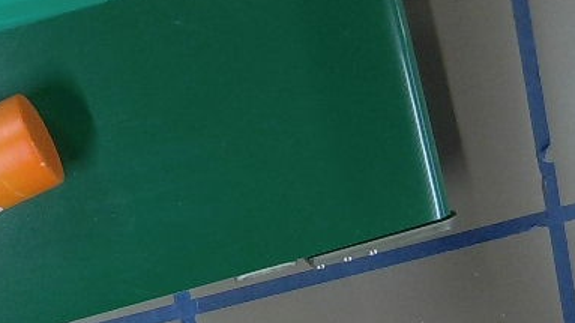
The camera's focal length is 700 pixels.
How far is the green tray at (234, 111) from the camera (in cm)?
34.8
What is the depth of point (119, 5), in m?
0.339
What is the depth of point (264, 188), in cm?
35.1
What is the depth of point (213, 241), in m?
0.353
